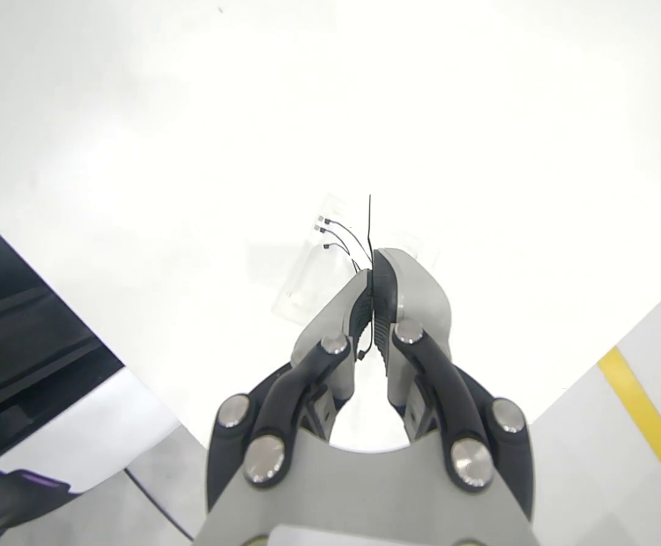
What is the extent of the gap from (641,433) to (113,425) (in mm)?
1588

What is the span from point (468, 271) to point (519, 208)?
78 millimetres

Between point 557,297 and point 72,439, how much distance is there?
80.2cm

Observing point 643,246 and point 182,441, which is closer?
point 643,246

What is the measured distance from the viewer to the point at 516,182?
8.95 inches

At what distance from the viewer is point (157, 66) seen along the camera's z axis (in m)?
0.231

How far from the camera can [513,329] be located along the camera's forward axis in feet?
0.769

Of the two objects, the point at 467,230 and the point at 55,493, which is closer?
the point at 467,230

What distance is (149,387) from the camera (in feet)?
0.797

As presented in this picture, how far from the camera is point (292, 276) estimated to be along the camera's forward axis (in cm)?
23.7

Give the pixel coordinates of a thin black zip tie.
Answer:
(369, 228)

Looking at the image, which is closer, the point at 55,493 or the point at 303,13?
the point at 303,13

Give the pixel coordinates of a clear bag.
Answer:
(310,265)

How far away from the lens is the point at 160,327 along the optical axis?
24.1 centimetres

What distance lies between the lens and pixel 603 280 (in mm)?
230

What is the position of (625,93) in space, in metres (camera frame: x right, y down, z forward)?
(0.286, -0.174, 0.220)

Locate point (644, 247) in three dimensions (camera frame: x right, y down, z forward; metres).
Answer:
(0.313, -0.026, 0.227)

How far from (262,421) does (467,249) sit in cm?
22.3

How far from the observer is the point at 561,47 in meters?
0.219
